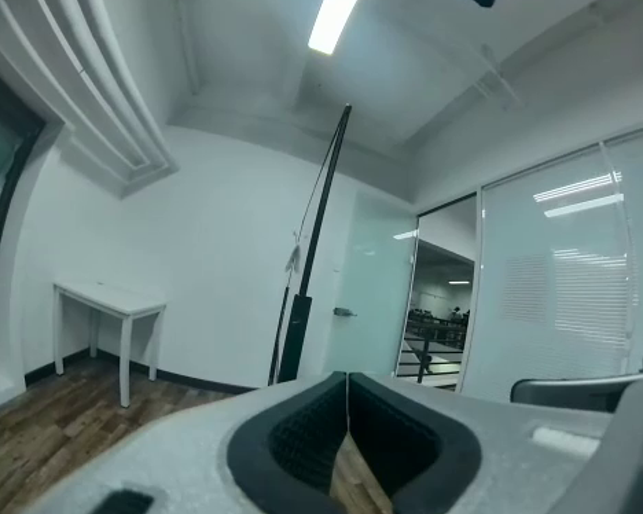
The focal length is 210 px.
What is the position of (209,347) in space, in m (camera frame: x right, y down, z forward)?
(-1.091, 0.840, 1.786)

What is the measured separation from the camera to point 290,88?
220.4 cm

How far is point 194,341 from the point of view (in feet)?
5.774

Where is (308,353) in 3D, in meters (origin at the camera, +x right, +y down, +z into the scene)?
(-0.147, 0.976, 1.968)

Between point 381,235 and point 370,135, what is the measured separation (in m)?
1.440

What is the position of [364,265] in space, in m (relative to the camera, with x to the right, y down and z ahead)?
(0.470, 0.095, 2.219)

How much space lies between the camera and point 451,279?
2.820 metres

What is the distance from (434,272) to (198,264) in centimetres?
295.9

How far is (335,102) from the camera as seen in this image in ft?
7.712

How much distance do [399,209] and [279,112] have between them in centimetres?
191.0

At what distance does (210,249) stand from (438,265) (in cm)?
293.8

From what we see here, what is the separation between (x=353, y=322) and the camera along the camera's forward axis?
82.91 inches

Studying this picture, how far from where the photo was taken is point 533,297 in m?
0.972

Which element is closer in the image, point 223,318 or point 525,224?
point 525,224

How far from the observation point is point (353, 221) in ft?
7.420

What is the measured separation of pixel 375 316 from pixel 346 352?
50.5 centimetres

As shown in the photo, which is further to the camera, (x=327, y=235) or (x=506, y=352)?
(x=327, y=235)

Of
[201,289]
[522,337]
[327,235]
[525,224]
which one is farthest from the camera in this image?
[327,235]

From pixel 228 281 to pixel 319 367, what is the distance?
1.252 m

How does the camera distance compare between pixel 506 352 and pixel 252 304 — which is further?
pixel 252 304

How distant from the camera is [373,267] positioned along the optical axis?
88.13 inches

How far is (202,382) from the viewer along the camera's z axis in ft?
5.639

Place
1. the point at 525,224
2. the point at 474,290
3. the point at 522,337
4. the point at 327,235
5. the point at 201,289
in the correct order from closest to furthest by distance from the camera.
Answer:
the point at 522,337 < the point at 525,224 < the point at 474,290 < the point at 201,289 < the point at 327,235
